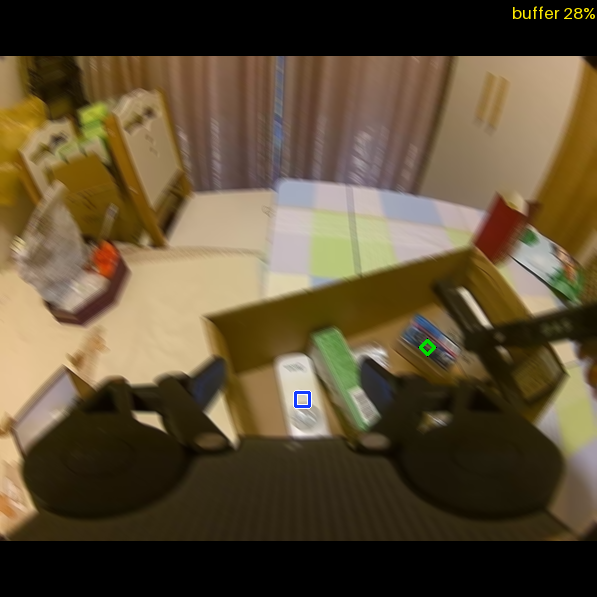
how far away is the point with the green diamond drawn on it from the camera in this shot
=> The camera is 12.5 in from the point with the green diamond drawn on it.
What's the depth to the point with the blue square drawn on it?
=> Roughly 11.3 in.
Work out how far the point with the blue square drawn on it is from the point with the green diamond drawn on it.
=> That's roughly 6.7 in.
